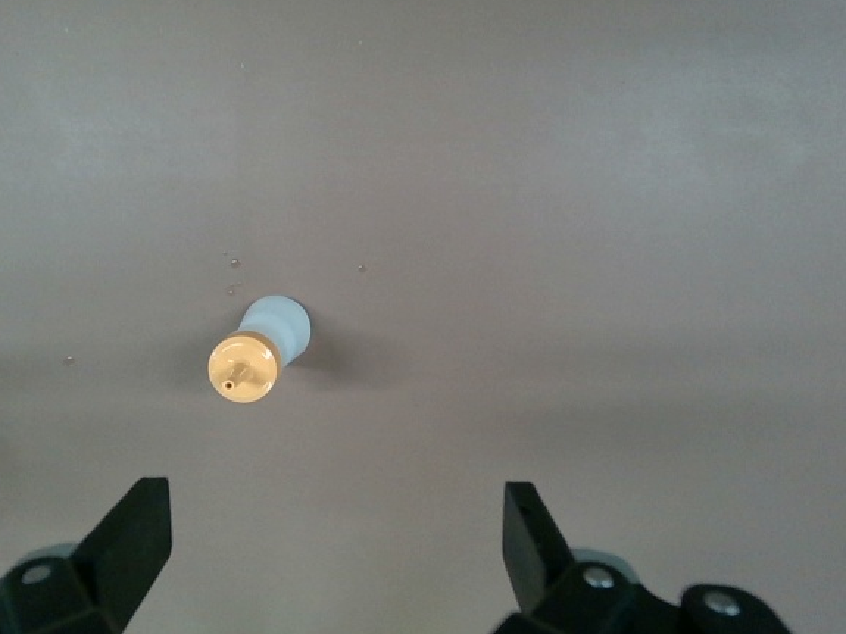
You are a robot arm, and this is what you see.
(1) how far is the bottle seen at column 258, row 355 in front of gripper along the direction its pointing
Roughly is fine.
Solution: 11 in.
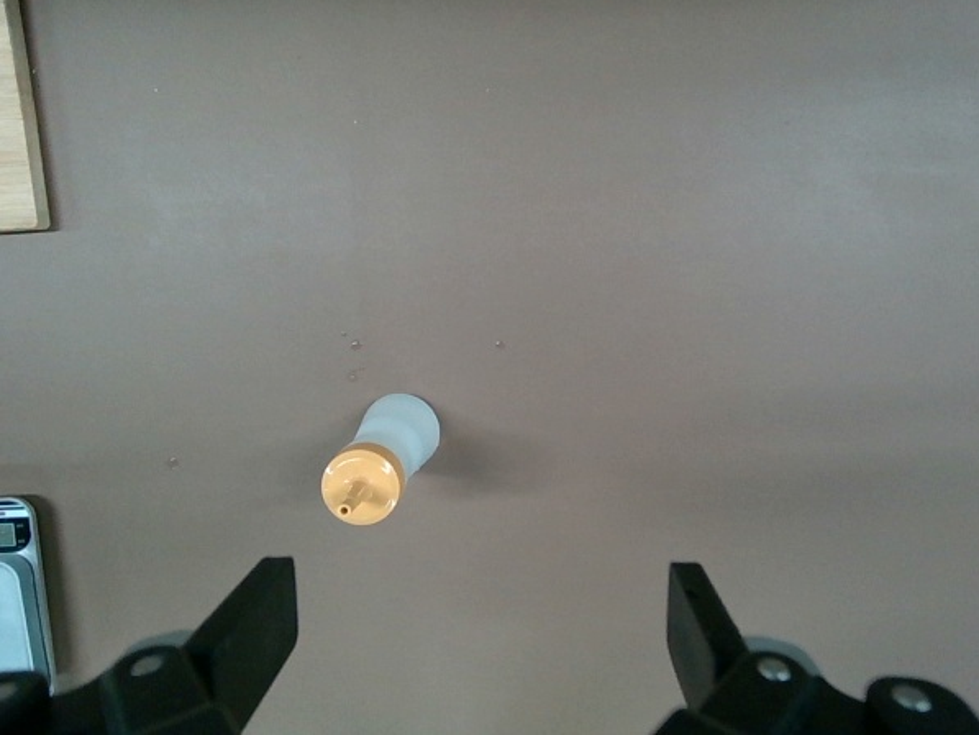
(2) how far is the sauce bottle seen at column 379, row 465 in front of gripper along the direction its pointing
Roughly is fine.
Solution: 10 in.
